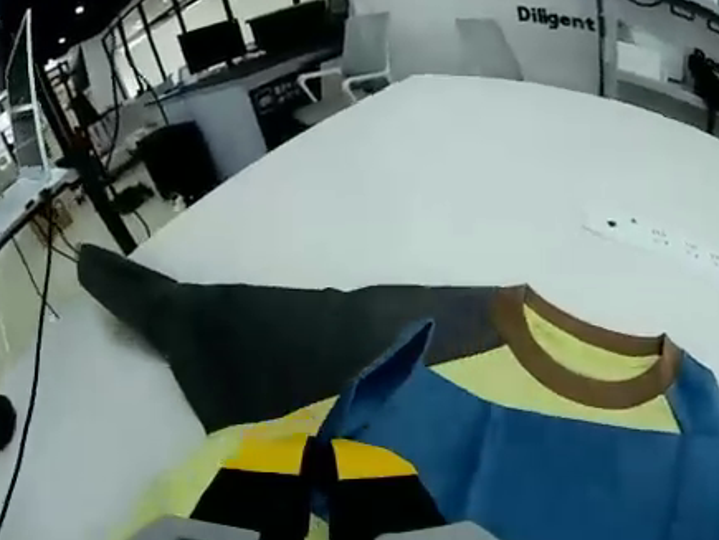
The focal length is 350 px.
Input: Camera distance of the blue sleeve at (539, 478)? (Unit: cm) Answer in a sentence.
Output: Seen from the camera, the blue sleeve at (539, 478) lies at a depth of 13.4 cm.
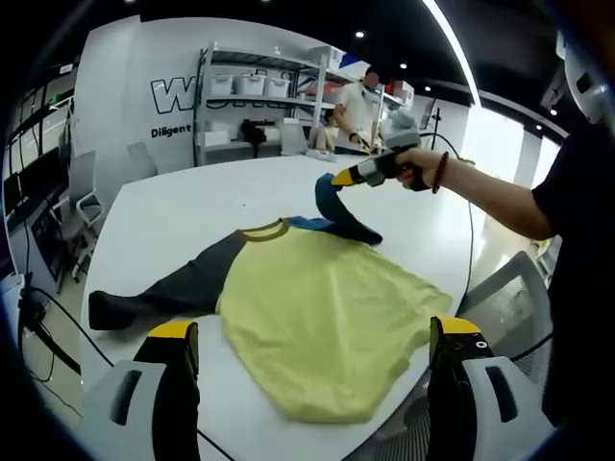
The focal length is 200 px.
Input: Camera distance of the big white table at (191, 206)? (Unit: cm) Answer in a sentence.
Output: Seen from the camera, the big white table at (191, 206) lies at a depth of 54.5 cm.
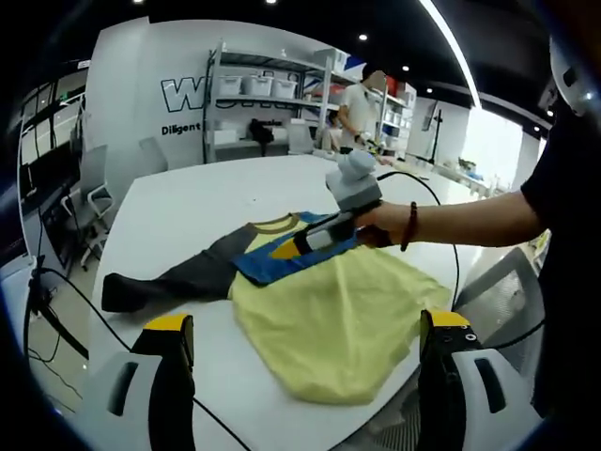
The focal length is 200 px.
Input: Camera distance of the spot at pixel (386, 181)? (Unit: cm) Answer in a sentence.
Output: Seen from the camera, the spot at pixel (386, 181) lies at a depth of 98.4 cm.
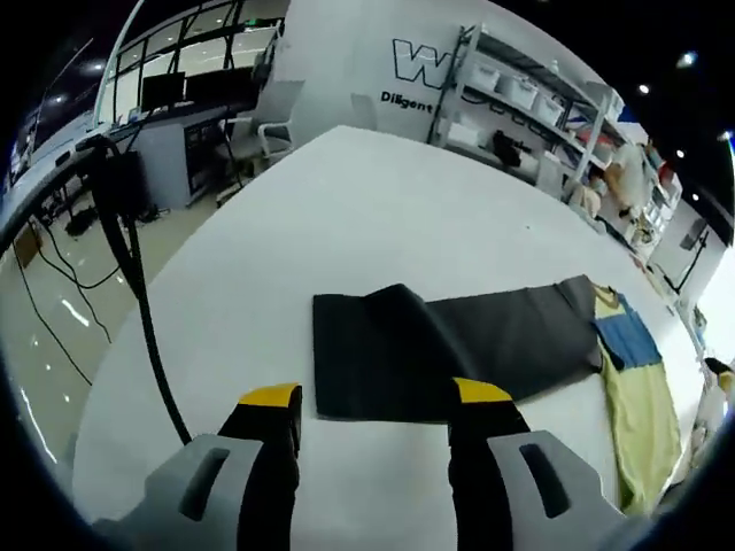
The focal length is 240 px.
Input: Camera distance of the sleeve at (459, 344)? (Unit: cm) Answer in a sentence.
Output: Seen from the camera, the sleeve at (459, 344) lies at a depth of 15.9 cm.
